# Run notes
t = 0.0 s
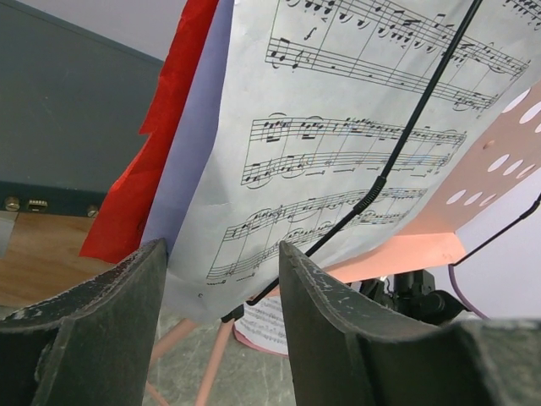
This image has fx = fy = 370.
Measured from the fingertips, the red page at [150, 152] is 49 mm away.
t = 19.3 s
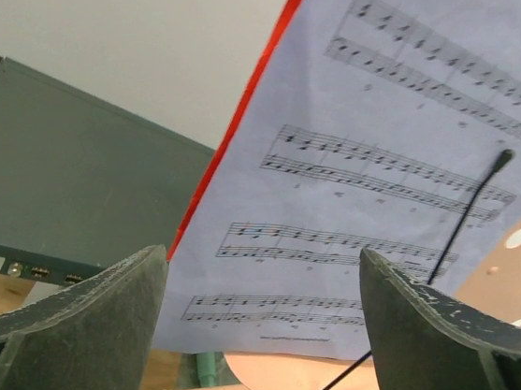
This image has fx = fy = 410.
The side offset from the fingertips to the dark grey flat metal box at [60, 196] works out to 213 mm to the left.
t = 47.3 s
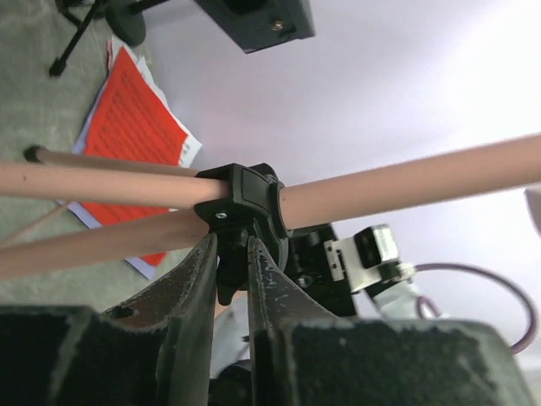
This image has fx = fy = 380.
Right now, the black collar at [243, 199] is 20 mm from the gripper tips.
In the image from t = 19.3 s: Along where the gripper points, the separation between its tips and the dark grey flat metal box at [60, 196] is 180 mm.
